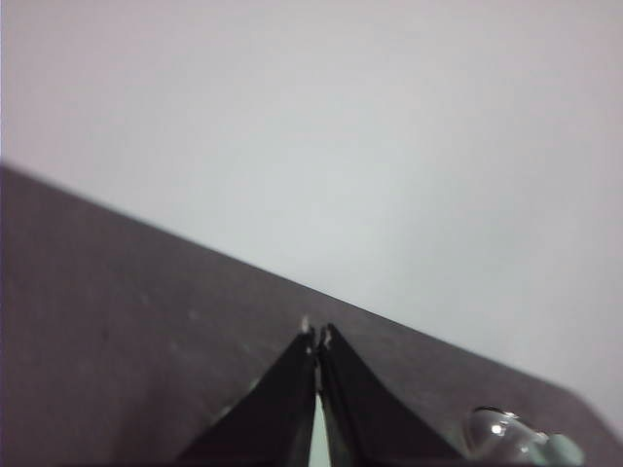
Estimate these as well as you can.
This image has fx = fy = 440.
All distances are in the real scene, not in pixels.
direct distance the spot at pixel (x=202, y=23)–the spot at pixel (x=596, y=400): 1216 mm
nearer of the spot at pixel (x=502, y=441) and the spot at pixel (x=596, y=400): the spot at pixel (x=502, y=441)
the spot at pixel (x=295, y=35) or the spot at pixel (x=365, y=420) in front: the spot at pixel (x=365, y=420)
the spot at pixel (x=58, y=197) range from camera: 647 mm
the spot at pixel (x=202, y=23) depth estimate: 617 mm
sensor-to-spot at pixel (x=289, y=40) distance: 648 mm
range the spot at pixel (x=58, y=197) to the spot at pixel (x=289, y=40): 406 mm
